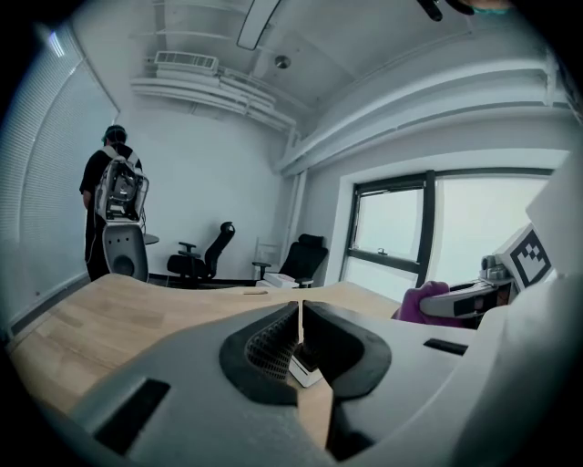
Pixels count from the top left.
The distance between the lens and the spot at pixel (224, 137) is 173 centimetres.
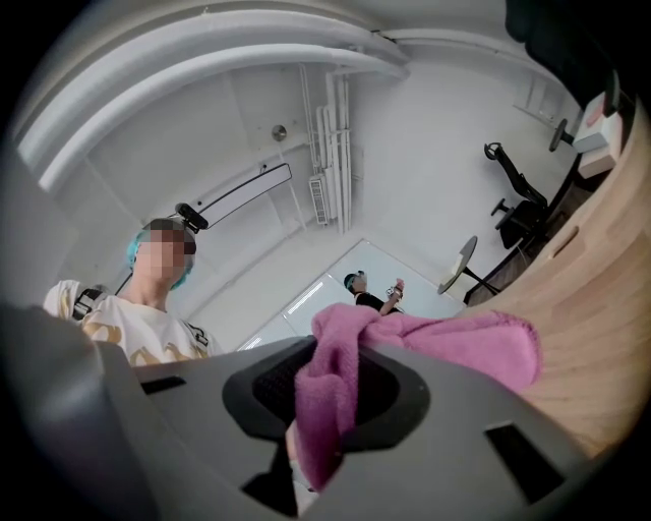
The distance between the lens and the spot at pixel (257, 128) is 149 centimetres.
